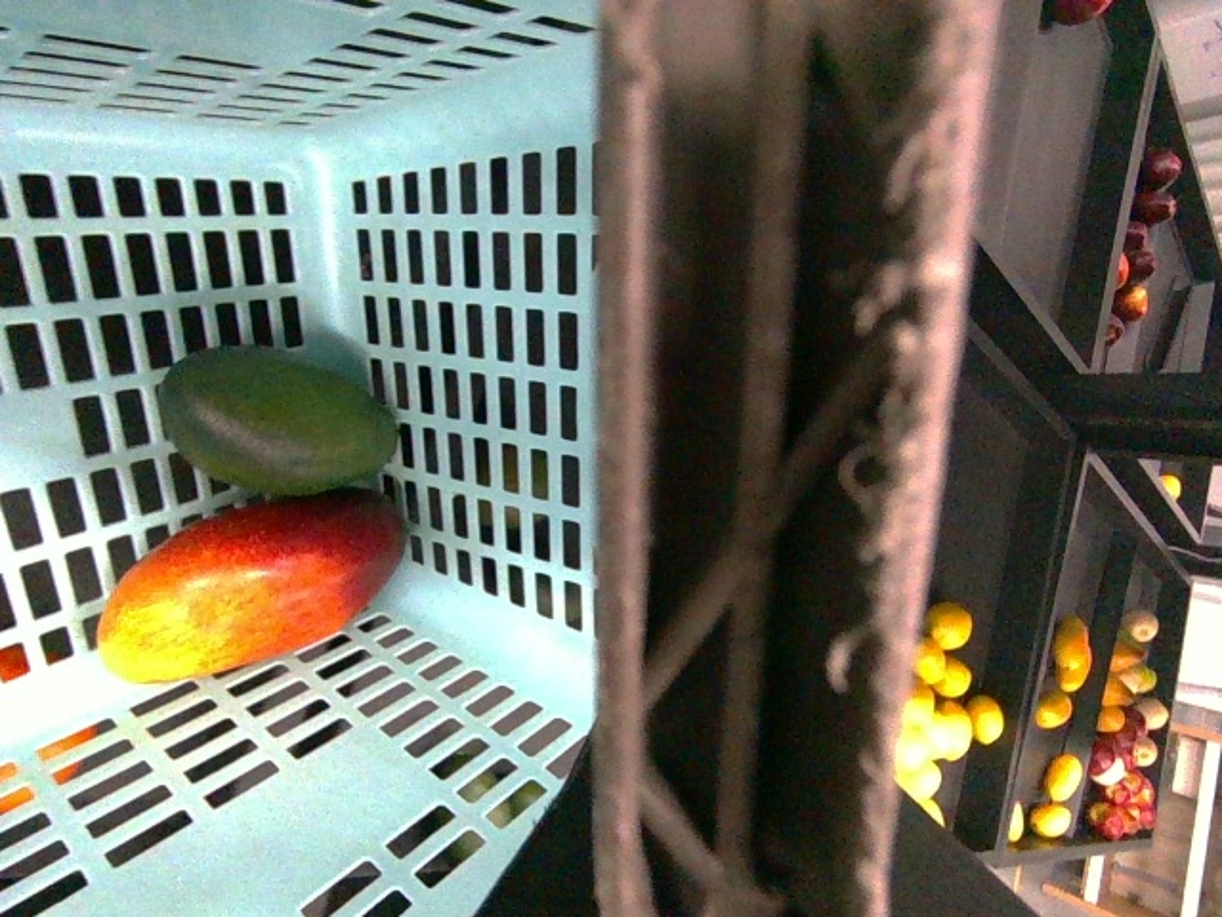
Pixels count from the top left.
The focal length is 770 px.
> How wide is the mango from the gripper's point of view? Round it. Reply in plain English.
Best guess: 6 cm.
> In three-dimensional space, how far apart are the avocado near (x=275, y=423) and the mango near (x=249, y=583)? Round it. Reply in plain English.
roughly 6 cm
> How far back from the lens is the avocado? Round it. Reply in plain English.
Estimated at 26 cm.
